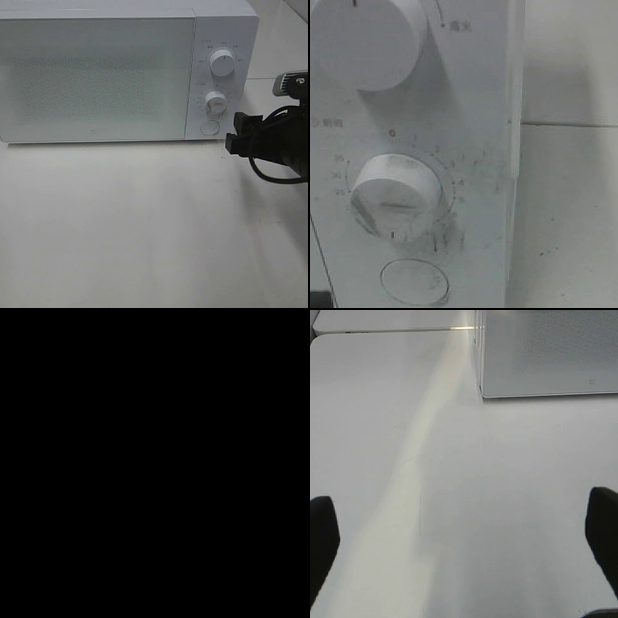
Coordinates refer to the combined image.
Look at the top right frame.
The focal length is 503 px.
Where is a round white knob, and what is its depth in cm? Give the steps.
Pixel: (396, 197)
Edges: (379, 237), (414, 158)
Size in pixels = sqrt((414 - 379)^2 + (237 - 158)^2) = 86 px
Real size ≈ 3.8 cm
Depth = focal length * real size / size in pixels = 503 * 3.8 / 86 = 22.2 cm
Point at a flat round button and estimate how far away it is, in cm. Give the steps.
Pixel: (413, 282)
Edges: (381, 282), (447, 282)
Size in pixels = 447 - 381 = 66 px
Real size ≈ 3.6 cm
Depth = focal length * real size / size in pixels = 503 * 3.6 / 66 = 27.4 cm
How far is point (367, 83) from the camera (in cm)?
17.8
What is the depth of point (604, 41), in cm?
65.1
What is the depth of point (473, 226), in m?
0.236
